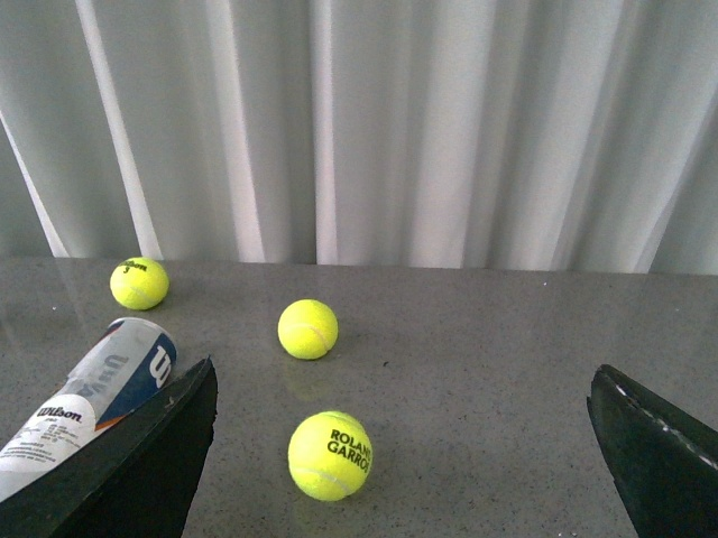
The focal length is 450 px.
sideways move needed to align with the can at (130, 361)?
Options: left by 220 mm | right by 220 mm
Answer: left by 220 mm
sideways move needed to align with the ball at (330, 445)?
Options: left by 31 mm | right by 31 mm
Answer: left by 31 mm
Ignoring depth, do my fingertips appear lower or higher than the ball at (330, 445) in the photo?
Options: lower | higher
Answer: higher
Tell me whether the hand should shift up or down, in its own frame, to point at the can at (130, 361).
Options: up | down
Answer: down
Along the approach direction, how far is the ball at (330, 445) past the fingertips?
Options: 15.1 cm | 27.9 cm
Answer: 15.1 cm
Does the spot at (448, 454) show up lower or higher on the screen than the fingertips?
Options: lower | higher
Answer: lower
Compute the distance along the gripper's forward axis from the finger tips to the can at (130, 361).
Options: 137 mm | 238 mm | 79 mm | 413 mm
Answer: 238 mm
